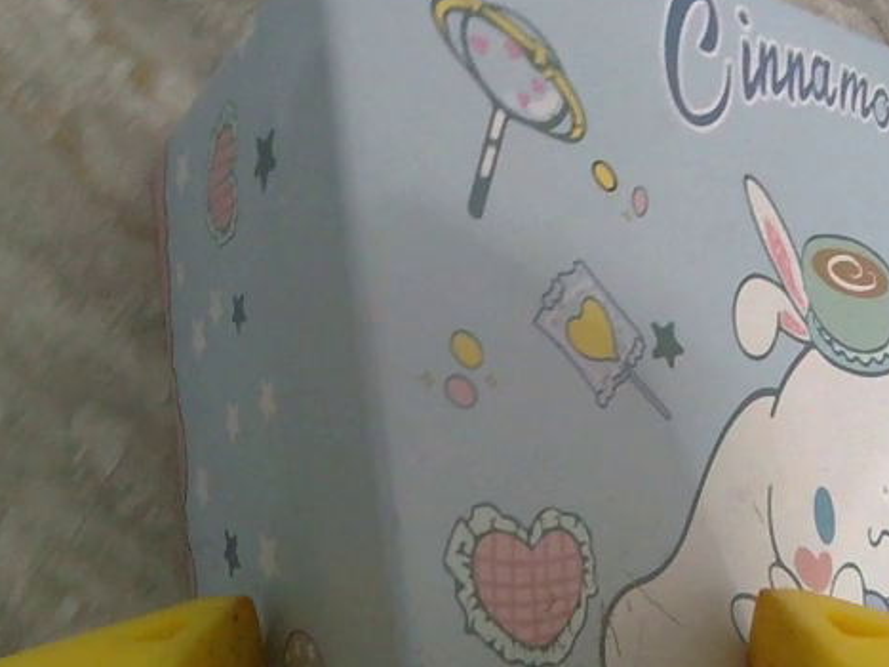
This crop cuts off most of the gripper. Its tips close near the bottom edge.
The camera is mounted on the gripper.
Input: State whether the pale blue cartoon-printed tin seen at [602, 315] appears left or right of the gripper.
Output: right
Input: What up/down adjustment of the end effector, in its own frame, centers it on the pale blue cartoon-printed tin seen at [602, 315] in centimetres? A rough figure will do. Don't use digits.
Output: up: four centimetres
